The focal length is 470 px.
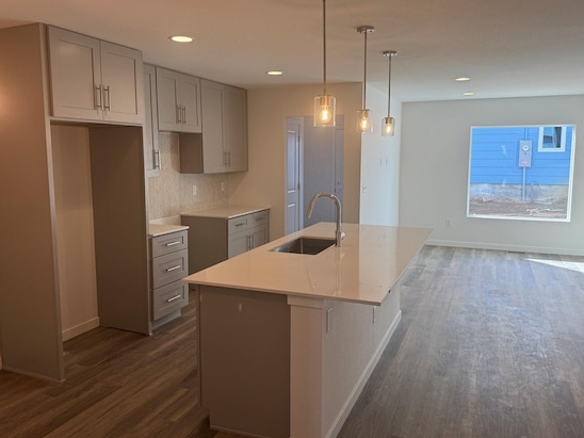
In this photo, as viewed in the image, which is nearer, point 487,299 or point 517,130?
point 487,299

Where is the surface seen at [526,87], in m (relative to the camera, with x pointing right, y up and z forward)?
(2.98, 1.67, 5.95)

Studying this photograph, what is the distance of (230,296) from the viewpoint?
248 cm

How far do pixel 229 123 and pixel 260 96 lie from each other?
60cm

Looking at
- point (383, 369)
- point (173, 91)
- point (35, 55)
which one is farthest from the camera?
point (173, 91)

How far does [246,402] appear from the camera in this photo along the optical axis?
2.54m

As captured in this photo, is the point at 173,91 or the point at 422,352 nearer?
the point at 422,352

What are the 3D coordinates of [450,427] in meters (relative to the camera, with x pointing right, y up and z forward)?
(0.90, -1.18, 2.69)

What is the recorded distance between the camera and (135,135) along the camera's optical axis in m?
3.74

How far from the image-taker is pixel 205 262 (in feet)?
16.9

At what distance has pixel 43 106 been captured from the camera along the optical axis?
2.89 meters

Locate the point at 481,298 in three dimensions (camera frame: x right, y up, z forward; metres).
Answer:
(2.02, -0.85, 5.04)

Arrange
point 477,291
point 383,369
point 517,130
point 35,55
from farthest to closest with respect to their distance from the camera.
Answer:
point 517,130 > point 477,291 > point 383,369 > point 35,55

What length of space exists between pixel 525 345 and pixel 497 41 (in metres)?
2.38

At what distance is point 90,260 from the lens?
13.4ft

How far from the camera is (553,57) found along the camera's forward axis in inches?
157

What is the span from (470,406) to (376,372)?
0.66 meters

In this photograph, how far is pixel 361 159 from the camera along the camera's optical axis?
5358mm

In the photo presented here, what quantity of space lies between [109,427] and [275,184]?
364 centimetres

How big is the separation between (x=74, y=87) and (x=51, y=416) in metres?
2.06

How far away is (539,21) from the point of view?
9.54 feet

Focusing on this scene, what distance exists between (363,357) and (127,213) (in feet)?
7.28
